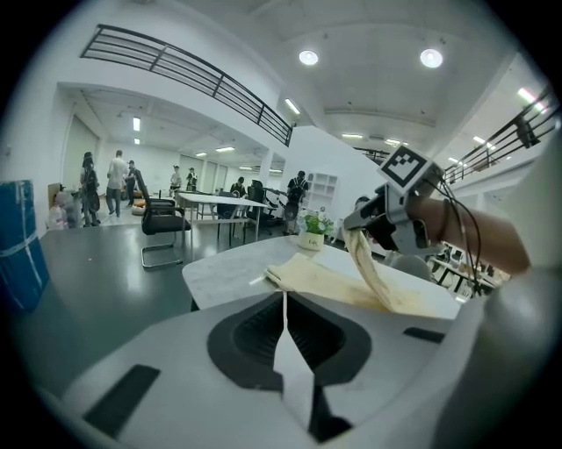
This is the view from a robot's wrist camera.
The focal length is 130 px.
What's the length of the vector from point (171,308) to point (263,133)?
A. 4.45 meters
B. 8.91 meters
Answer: A
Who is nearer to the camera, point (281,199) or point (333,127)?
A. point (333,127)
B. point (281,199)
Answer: B
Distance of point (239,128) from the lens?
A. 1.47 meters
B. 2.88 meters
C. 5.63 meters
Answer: B
